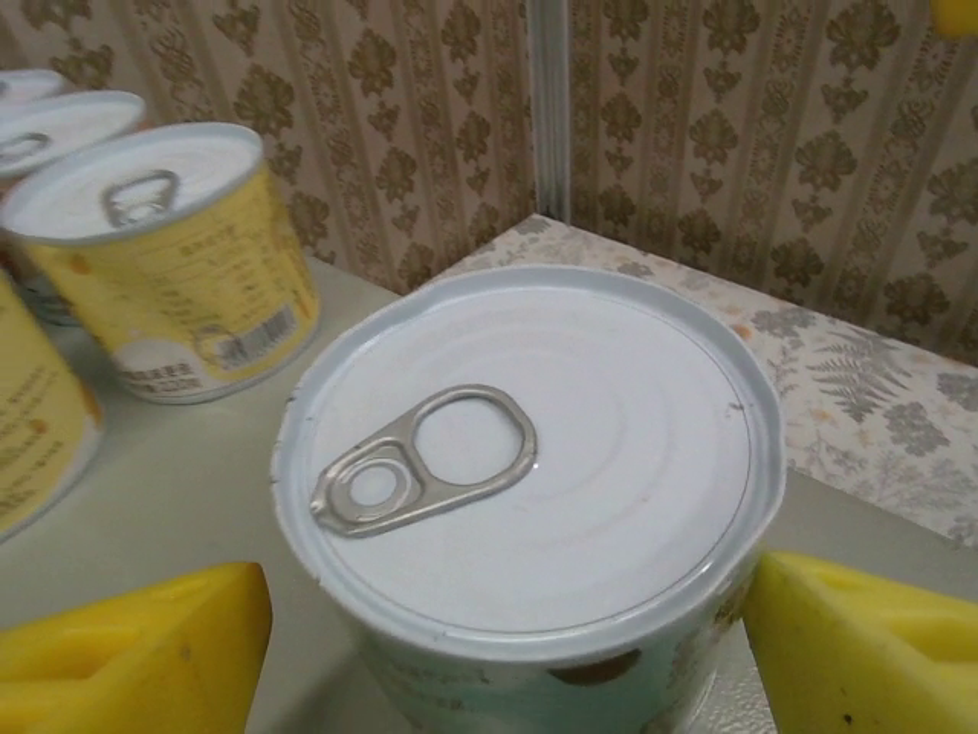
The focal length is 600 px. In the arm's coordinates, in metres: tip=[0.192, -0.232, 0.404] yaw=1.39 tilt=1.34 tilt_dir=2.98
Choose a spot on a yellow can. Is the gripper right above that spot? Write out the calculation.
Yellow can: at (158, 228)
Going straight down, the gripper lands at: (505, 585)
Offset right in the picture ≈ -0.088 m
Offset up in the picture ≈ 0.092 m
Picture right, in the arm's axes = (cos(yaw), sin(yaw)) = (cos(1.39), sin(1.39)) = (0.180, 0.984)
Picture up, in the arm's axes = (-sin(yaw), cos(yaw)) = (-0.984, 0.180)
Move = offset right * picture right + offset up * picture up = -0.088 * (0.180, 0.984) + 0.092 * (-0.984, 0.180) = (-0.106, -0.070) m
New position = tip + move = (0.192, -0.232) + (-0.106, -0.070) = (0.086, -0.302) m
Distance to move = sqrt((-0.106)^2 + (-0.070)^2) = 0.127 m
Lined up (within 0.02 m)? 0.127 >= 0.02, so no
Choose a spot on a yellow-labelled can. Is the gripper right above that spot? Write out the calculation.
Yellow-labelled can: at (46, 130)
Going straight down, the gripper lands at: (505, 585)
Offset right in the picture ≈ -0.167 m
Offset up in the picture ≈ 0.175 m
Picture right, in the arm's axes = (cos(yaw), sin(yaw)) = (cos(1.39), sin(1.39)) = (0.180, 0.984)
Picture up, in the arm's axes = (-sin(yaw), cos(yaw)) = (-0.984, 0.180)
Move = offset right * picture right + offset up * picture up = -0.167 * (0.180, 0.984) + 0.175 * (-0.984, 0.180) = (-0.202, -0.133) m
New position = tip + move = (0.192, -0.232) + (-0.202, -0.133) = (-0.010, -0.365) m
Distance to move = sqrt((-0.202)^2 + (-0.133)^2) = 0.242 m
Lined up (within 0.02 m)? 0.242 >= 0.02, so no
